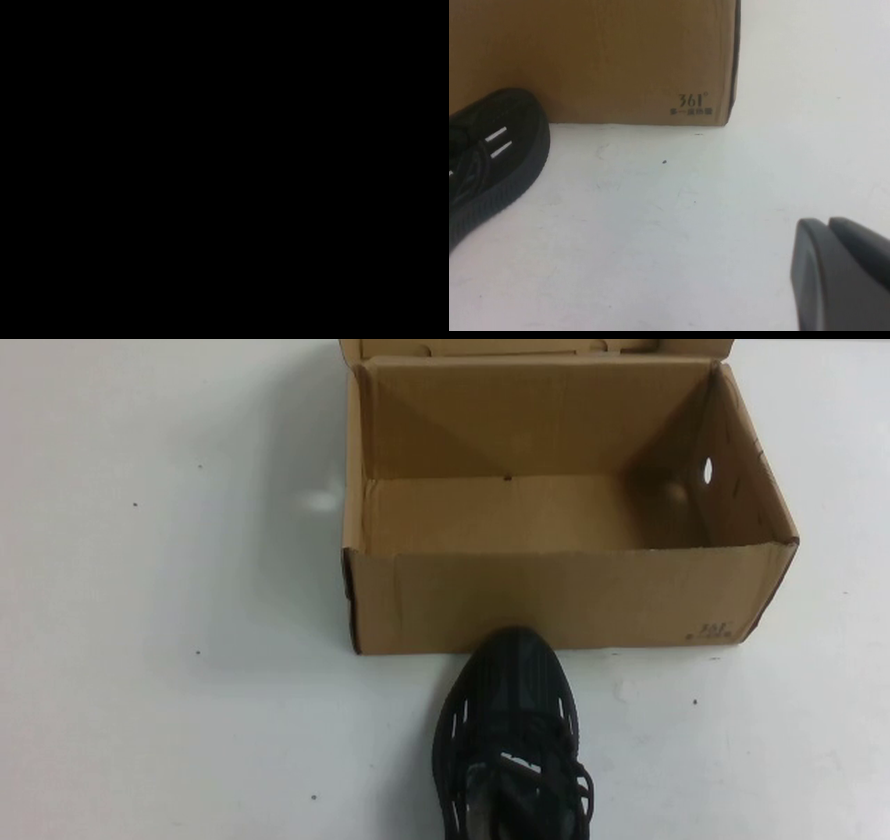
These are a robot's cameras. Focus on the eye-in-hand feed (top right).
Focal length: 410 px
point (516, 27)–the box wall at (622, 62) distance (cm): 8.5
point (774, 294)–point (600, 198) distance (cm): 15.4
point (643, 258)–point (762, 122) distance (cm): 20.0
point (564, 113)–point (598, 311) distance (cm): 20.2
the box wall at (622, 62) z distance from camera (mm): 348
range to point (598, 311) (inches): 10.3
